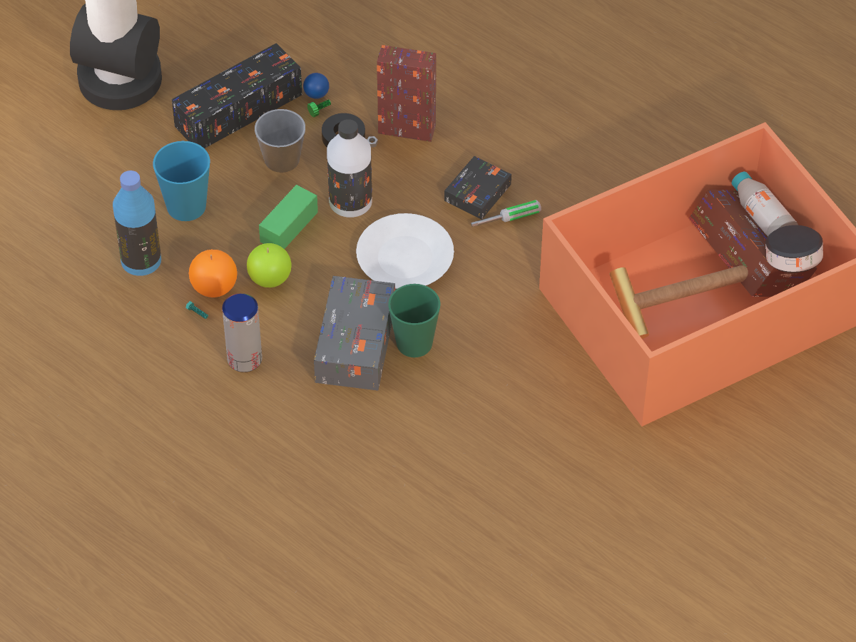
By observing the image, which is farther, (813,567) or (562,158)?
(562,158)

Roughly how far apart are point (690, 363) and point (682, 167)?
339 millimetres

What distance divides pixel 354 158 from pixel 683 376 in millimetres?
623

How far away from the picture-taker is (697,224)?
13.066 feet

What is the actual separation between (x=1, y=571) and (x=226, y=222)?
0.71 metres

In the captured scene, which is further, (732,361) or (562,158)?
(562,158)

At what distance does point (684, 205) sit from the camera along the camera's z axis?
4.01m

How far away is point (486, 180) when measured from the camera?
408.5 centimetres

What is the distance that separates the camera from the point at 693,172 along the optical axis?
3.95 meters

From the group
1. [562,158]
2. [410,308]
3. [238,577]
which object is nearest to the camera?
[238,577]

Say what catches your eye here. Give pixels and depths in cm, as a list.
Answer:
- screwdriver (513,212): 405.2 cm
- box (741,243): 391.7 cm

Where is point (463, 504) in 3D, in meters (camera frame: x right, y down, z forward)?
(0.052, 0.268, 3.740)

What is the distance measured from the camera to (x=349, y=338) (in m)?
3.85

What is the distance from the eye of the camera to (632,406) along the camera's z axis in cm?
382.7

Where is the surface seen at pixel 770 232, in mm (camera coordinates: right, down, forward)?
(523, -134, 3913)

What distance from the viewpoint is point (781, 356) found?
3.89m

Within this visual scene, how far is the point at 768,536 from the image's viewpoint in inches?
145.97

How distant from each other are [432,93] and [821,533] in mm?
954
